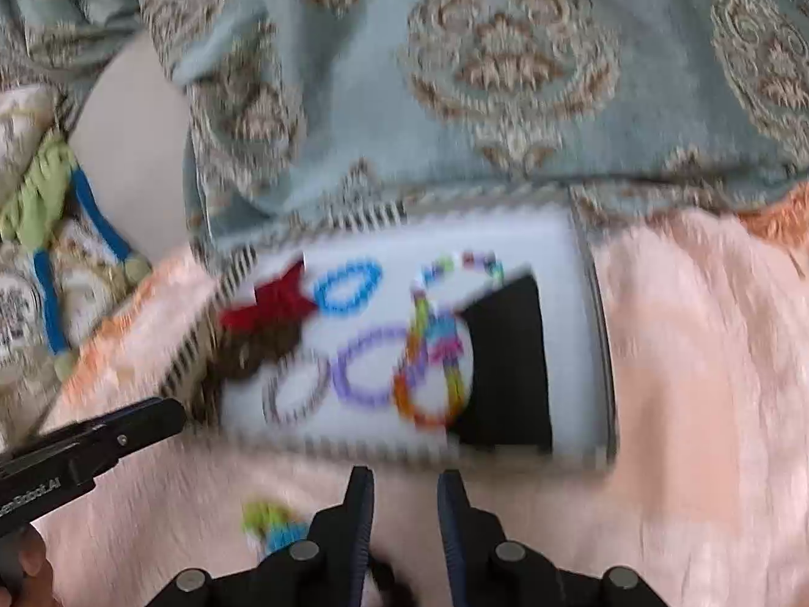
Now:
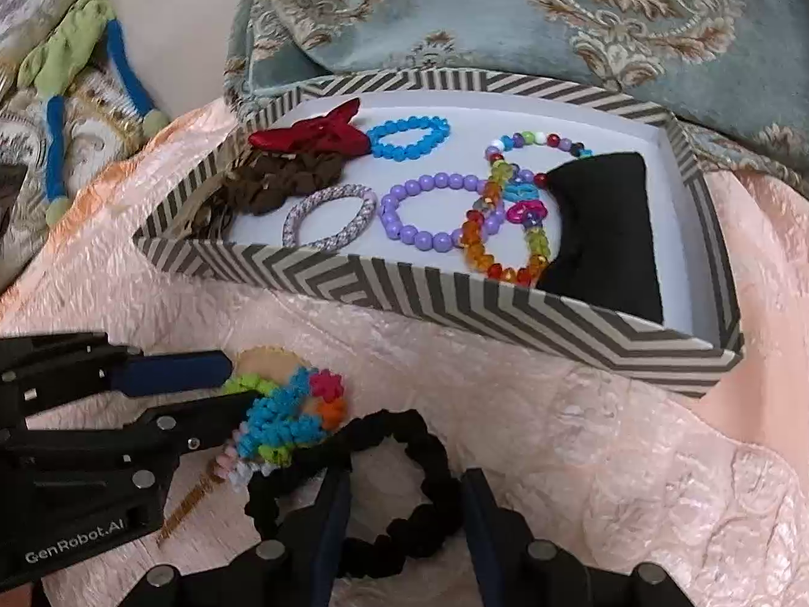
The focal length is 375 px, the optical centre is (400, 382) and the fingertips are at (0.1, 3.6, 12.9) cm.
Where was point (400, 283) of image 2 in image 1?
[354, 450]
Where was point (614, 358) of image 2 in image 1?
[519, 476]
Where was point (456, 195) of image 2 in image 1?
[389, 345]
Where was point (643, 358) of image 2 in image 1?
[542, 471]
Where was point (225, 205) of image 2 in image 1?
[213, 384]
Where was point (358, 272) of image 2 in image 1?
[324, 443]
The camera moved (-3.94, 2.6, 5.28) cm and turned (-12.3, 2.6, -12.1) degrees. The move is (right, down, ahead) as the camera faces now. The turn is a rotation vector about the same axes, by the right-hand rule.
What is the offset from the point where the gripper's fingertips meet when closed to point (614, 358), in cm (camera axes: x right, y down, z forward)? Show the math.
Match in image 1: (519, 476)
Lens distortion: too large to triangulate
Depth by eye ~ 12.0 cm
Right of the camera ~ 7.7 cm
Down from the camera ~ -0.9 cm
From the fingertips = (right, down, depth) - fingertips = (7.7, -0.9, 12.0) - (0.1, 3.6, 12.9) = (7.6, -4.5, -0.9) cm
Would the fingertips close on that exact spot? no
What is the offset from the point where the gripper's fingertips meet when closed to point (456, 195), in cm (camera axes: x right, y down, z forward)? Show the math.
Match in image 1: (389, 345)
Lens distortion: too large to triangulate
Depth by eye ~ 19.2 cm
Right of the camera ~ 3.2 cm
Down from the camera ~ -10.6 cm
From the fingertips = (right, down, depth) - fingertips = (3.2, -10.6, 19.2) - (0.1, 3.6, 12.9) = (3.1, -14.2, 6.3) cm
Would the fingertips close on that exact spot? no
